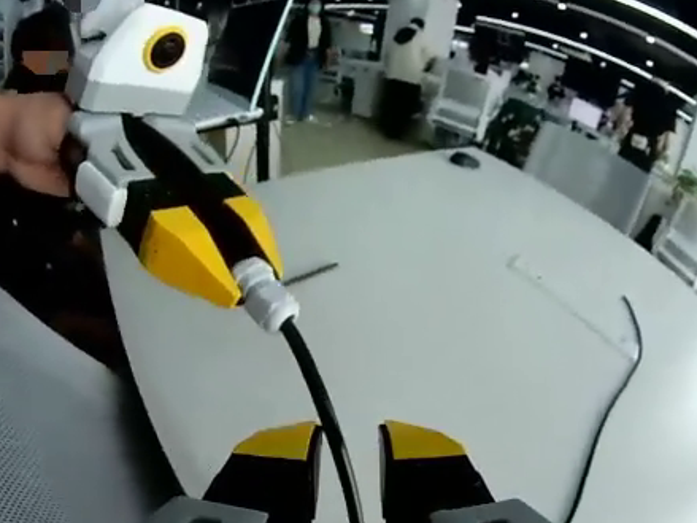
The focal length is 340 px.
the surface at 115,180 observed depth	4 inches
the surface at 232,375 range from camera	12 inches
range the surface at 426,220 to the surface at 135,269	20 inches
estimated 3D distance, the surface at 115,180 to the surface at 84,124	2 inches
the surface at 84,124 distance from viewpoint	5 inches
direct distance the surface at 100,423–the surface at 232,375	6 inches
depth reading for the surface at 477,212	28 inches
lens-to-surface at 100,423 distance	9 inches
